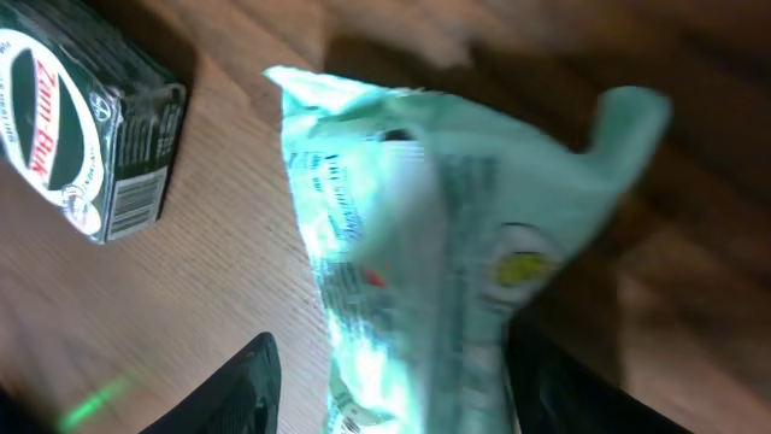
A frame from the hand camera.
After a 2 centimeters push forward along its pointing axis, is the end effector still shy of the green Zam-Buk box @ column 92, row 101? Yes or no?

Yes.

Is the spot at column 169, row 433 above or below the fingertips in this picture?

Below.

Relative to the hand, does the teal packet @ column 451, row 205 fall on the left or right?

Right.

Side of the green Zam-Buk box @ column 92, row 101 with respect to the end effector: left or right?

Left.

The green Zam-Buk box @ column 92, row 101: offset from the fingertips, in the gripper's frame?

Left: 8.2 centimeters; up: 5.5 centimeters; forward: 4.0 centimeters.

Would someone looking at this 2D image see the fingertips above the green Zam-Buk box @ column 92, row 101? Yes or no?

No.

